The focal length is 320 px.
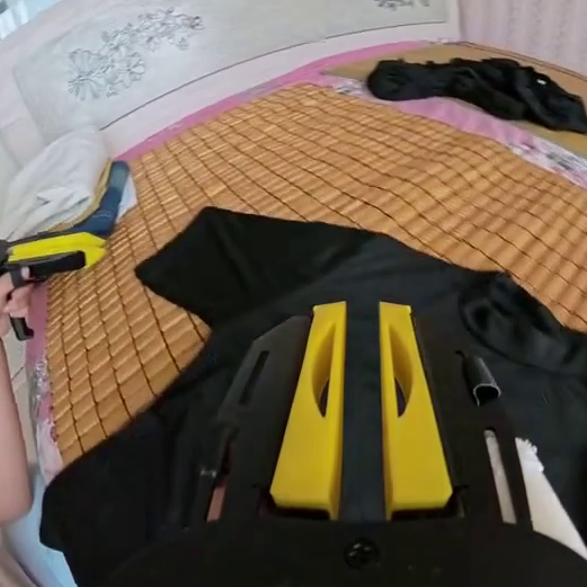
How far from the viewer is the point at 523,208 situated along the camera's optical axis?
0.457 meters

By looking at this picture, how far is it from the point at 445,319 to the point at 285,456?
355mm

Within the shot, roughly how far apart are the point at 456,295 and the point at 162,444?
41.9 centimetres

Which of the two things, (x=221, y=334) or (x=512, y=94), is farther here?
(x=512, y=94)

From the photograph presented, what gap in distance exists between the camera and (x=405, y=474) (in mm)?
57

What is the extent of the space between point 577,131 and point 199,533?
1.101 meters

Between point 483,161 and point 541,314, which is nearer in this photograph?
point 541,314

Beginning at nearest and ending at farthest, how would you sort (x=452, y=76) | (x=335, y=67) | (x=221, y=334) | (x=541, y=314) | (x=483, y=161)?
(x=541, y=314) < (x=221, y=334) < (x=483, y=161) < (x=452, y=76) < (x=335, y=67)

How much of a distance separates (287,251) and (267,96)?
2.991ft

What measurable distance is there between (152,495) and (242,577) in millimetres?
376

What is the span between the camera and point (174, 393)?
38.9 cm

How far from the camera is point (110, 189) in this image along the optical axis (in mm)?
729

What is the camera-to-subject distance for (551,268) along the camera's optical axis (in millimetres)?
368

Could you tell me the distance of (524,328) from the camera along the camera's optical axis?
1.015 ft

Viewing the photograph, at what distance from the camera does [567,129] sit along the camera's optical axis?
60.2 cm

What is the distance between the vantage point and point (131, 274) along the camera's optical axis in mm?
590

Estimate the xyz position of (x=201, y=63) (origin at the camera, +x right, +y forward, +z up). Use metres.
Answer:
(-0.396, 1.039, 0.868)

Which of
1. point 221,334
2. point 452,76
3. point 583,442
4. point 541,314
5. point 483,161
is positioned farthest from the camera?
point 452,76

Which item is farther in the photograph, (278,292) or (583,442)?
(278,292)

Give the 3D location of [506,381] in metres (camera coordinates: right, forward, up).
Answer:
(0.238, 0.295, -0.100)

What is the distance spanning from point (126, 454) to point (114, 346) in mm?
189

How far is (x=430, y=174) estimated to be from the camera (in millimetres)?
561

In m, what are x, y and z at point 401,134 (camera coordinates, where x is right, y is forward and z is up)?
(0.250, 0.695, 0.395)
